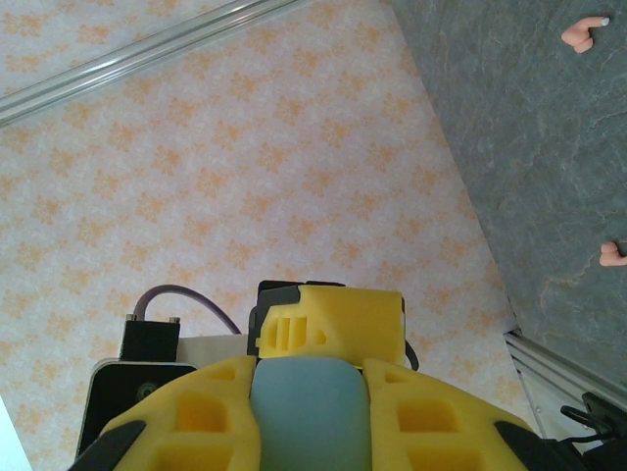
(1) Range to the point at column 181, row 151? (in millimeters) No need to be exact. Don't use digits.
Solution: Seven hundred thirteen millimetres.
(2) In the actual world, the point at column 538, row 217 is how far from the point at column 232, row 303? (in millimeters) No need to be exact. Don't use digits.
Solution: Five hundred twenty-one millimetres.
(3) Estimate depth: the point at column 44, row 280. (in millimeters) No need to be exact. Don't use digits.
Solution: Seven hundred nineteen millimetres.
